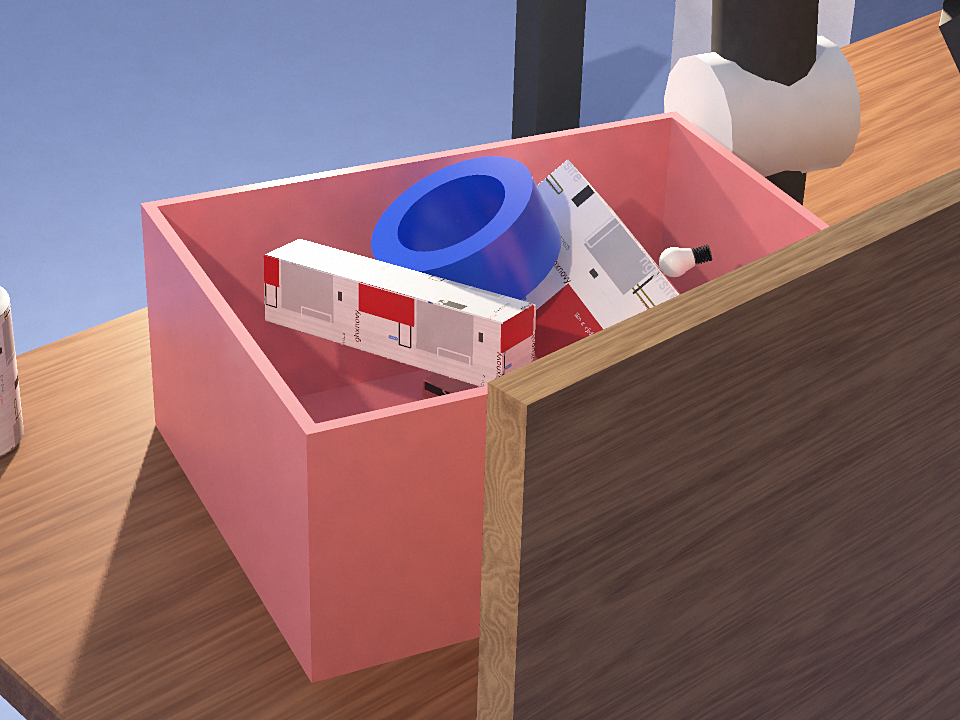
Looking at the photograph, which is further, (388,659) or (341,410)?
(341,410)

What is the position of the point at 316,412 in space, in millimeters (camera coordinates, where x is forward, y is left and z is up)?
(1395, 114, -37)

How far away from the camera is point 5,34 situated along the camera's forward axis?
369.7 cm

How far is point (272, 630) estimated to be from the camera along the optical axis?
1.190 metres

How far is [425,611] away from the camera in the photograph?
3.811 ft

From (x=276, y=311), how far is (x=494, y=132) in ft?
6.999

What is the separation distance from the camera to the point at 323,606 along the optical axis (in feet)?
3.694

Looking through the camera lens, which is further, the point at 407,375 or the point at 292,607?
the point at 407,375

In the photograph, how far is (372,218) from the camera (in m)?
1.368

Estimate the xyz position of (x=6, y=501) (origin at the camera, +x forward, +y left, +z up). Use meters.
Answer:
(1.298, 0.308, -0.092)

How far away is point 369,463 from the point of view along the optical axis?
3.580ft

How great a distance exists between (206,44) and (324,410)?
94.38 inches

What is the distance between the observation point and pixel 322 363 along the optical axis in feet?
4.619

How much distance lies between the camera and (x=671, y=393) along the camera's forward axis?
0.744 m

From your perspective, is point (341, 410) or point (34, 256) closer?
point (341, 410)

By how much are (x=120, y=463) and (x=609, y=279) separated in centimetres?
35.0

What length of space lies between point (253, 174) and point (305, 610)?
2140 millimetres
